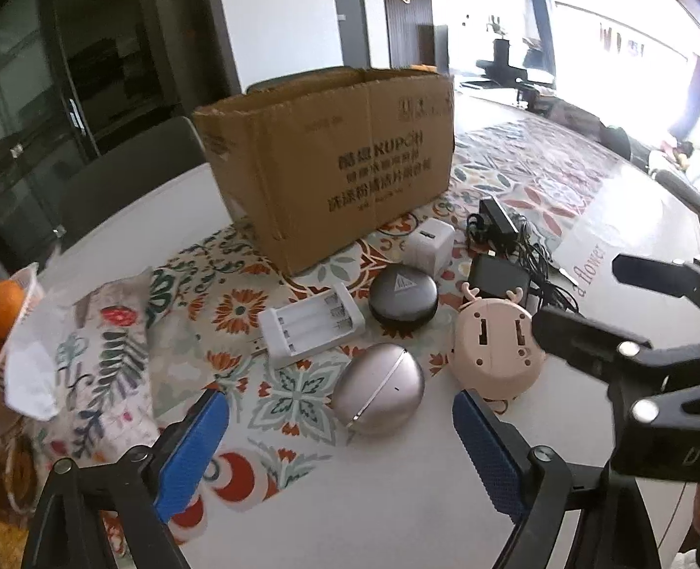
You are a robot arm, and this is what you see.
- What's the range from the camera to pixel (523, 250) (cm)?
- 25.6 cm.
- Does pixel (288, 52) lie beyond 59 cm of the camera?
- Yep
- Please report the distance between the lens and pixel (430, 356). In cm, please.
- Maybe 21.0 cm.
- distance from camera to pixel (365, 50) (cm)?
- I'd say 241.1 cm.
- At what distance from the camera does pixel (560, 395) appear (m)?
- Roughly 0.174 m.
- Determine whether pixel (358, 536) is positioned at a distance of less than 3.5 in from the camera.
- Nope
